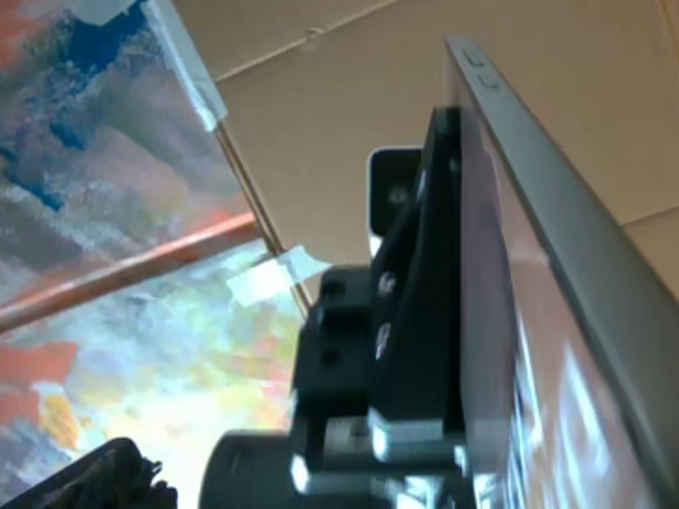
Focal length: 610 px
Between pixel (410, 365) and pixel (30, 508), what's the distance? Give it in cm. 9.3
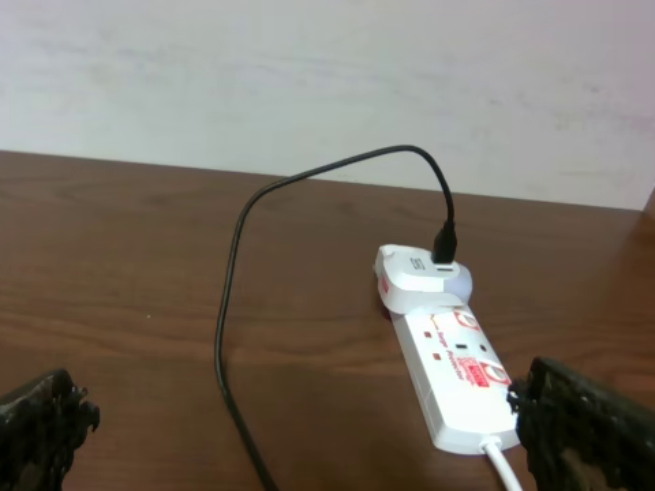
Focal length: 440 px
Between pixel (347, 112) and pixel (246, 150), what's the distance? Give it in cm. 14.3
